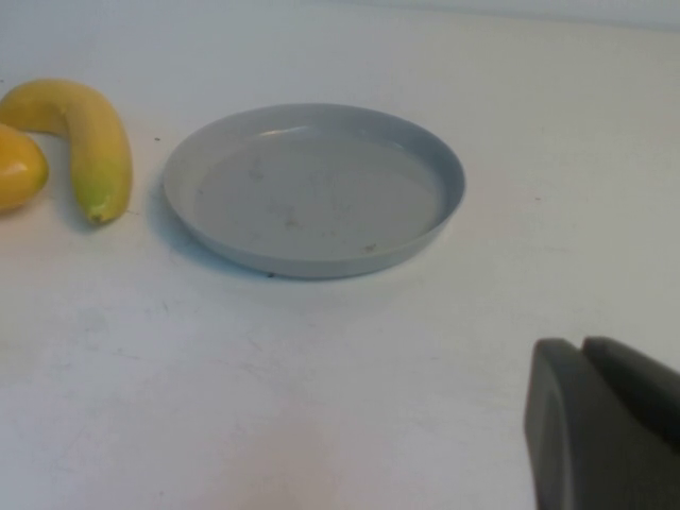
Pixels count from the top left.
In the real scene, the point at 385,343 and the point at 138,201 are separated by 196 millimeters, point to point.
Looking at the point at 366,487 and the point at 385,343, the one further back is the point at 385,343.
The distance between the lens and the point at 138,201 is 419 millimeters.
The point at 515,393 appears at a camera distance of 304 millimeters.
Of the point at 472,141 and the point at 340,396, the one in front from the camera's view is the point at 340,396.
